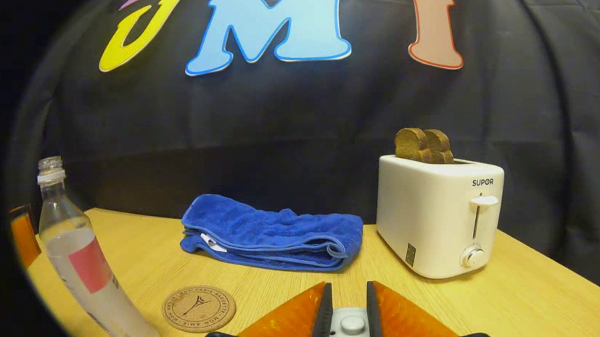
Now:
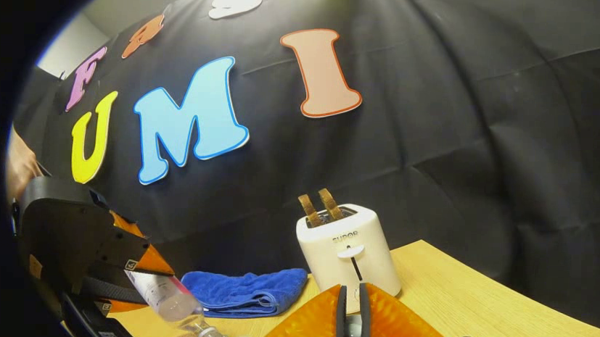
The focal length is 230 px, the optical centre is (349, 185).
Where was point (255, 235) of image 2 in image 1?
[311, 165]
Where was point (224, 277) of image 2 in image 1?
[251, 209]
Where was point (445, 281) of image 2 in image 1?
[520, 258]
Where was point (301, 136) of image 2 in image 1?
[396, 75]
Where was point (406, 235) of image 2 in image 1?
hidden
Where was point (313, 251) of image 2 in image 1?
[442, 189]
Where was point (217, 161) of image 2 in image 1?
[300, 67]
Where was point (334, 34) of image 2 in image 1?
[451, 0]
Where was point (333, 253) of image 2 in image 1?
[463, 197]
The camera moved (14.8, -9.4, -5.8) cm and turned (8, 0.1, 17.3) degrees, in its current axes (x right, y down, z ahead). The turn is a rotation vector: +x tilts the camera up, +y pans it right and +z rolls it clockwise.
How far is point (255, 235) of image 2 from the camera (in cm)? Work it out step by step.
In image 1: (311, 165)
Lens distortion: too large to triangulate
Depth by eye ≈ 50.2 cm
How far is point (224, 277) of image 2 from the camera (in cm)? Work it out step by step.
In image 1: (251, 209)
Lens distortion: too large to triangulate
Depth by eye ≈ 47.6 cm
